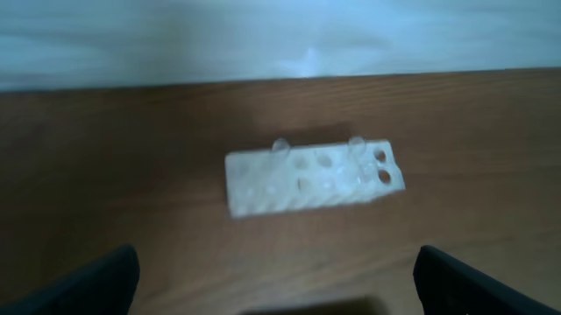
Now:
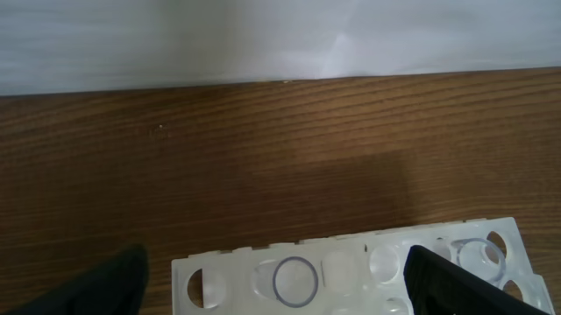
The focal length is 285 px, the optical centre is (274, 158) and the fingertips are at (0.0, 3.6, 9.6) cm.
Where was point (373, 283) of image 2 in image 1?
[319, 169]
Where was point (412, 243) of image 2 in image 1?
[338, 153]
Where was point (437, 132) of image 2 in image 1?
[373, 111]
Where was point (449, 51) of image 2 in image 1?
[377, 61]
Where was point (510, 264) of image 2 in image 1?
[386, 163]
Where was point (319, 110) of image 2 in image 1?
[299, 97]
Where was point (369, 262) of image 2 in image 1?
[317, 159]
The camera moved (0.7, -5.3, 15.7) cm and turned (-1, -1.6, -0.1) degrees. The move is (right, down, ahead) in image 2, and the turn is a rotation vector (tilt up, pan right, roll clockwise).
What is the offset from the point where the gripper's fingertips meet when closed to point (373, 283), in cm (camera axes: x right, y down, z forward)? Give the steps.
In image 1: (319, 169)
Lens distortion: small
Corrected for the turn = (319, 169) rotated by (1, 1.6, 0.1) degrees = (327, 164)
Shift in y = 164 - 283 = -119 px
Pixels from centre = 164 - 158 = 6 px
Depth = (focal length * move down - pixels from centre * move ahead) / shift = (285 * (-5.3) - 6 * 15.7) / (-119) = (-1510.5 - 94.2) / (-119) = -1604.7 / (-119) = 13.5 cm
Right of the camera = (x - centre x) * depth / focal length = (373 - 274) * 13.5 / 285 = 4.7 cm
Down from the camera = (y - centre y) * depth / focal length = (283 - 158) * 13.5 / 285 = 5.9 cm
From the fingertips = (right, down, depth) - fingertips = (4.7, 5.9, 13.5) - (0.0, 3.6, 9.6) = (4.7, 2.3, 3.9) cm
Between the fingers? no
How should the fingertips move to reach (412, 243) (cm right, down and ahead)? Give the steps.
In image 1: (338, 153)
Lens distortion: small
Corrected for the turn = (338, 153) rotated by (1, 1.6, 0.1) degrees = (346, 148)
Shift in y = 148 - 243 = -95 px
Pixels from centre = 148 - 158 = -10 px
Depth = (focal length * move down - pixels from centre * move ahead) / shift = (285 * (-5.3) - (-10) * 15.7) / (-95) = (-1510.5 - (-157)) / (-95) = -1353.5 / (-95) = 14.2 cm
Right of the camera = (x - centre x) * depth / focal length = (412 - 274) * 14.2 / 285 = 6.9 cm
Down from the camera = (y - centre y) * depth / focal length = (243 - 158) * 14.2 / 285 = 4.2 cm
From the fingertips = (right, down, depth) - fingertips = (6.9, 4.2, 14.2) - (0.0, 3.6, 9.6) = (6.9, 0.6, 4.6) cm
Between the fingers? no
